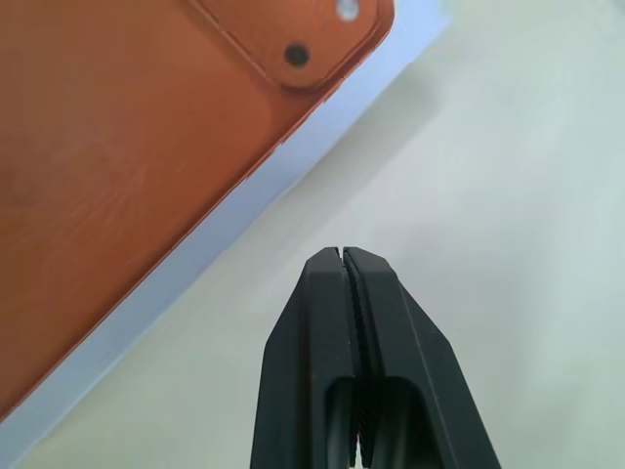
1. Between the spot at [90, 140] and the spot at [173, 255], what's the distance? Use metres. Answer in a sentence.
Between the spot at [90, 140] and the spot at [173, 255], the distance is 0.043 metres.
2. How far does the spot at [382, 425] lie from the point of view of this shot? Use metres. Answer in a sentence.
The camera is separated from the spot at [382, 425] by 0.062 metres.
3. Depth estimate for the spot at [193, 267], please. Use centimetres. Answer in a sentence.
Relative to the camera, the spot at [193, 267] sits at a depth of 11.7 centimetres.
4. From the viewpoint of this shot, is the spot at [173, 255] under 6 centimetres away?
no
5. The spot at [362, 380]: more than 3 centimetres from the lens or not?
yes
